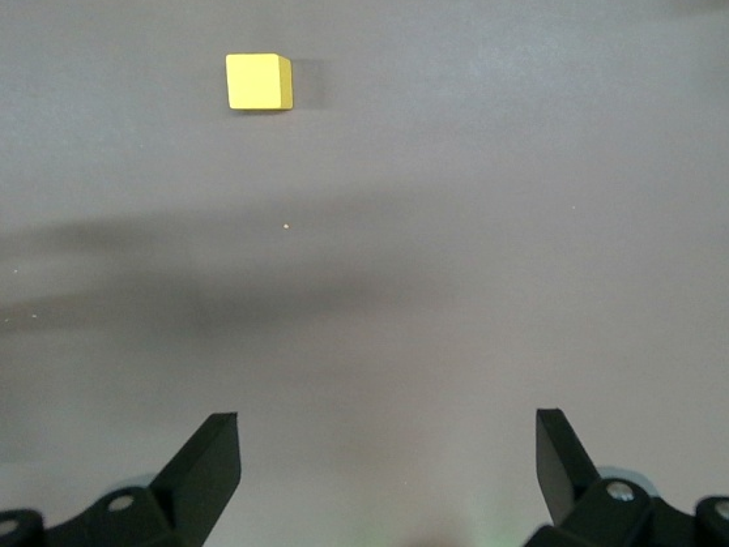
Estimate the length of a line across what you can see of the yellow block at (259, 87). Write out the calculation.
Real size: about 5.1 cm
Endpoints: (259, 54), (259, 110)
Size in the image = 110 - 54 = 56 px
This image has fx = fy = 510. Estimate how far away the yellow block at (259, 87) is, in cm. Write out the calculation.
Depth = focal length * real size / size in the image = 510 * 5.1 / 56 = 46.4 cm
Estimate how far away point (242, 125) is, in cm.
52.8
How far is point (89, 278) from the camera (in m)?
0.56
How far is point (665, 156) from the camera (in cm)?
53.2
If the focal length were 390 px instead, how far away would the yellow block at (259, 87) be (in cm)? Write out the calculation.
Depth = focal length * real size / size in the image = 390 * 5.1 / 56 = 35.5 cm
